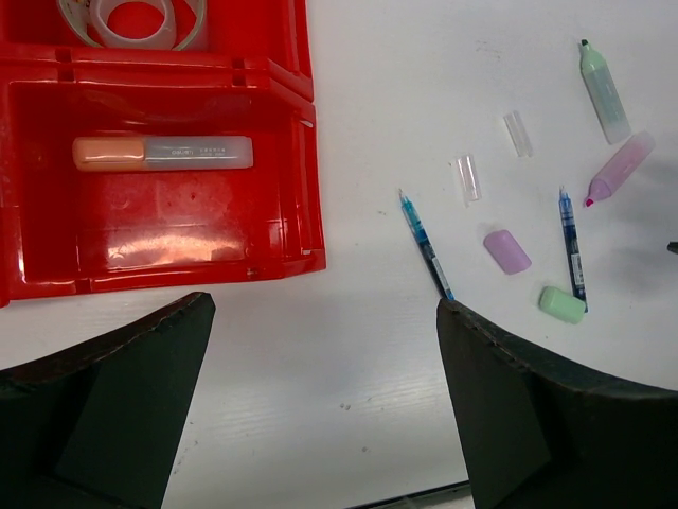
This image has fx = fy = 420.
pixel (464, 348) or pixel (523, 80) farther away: pixel (523, 80)
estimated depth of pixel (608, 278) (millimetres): 409
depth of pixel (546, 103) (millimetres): 390
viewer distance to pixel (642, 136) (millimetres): 418
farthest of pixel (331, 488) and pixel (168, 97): pixel (331, 488)
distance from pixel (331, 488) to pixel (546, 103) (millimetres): 392
